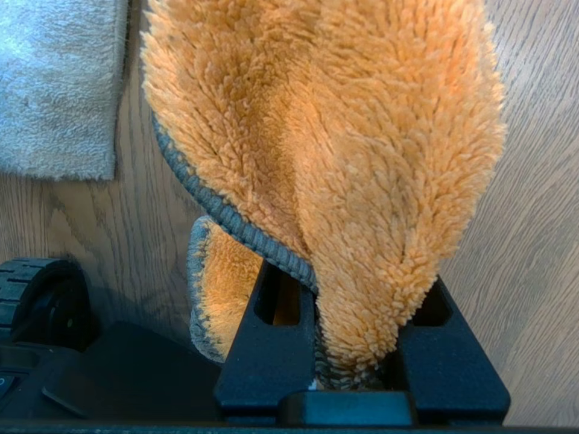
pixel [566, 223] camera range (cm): 44.5
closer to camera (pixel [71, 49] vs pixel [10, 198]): pixel [71, 49]
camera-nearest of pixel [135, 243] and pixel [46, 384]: pixel [46, 384]
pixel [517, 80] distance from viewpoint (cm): 38.1
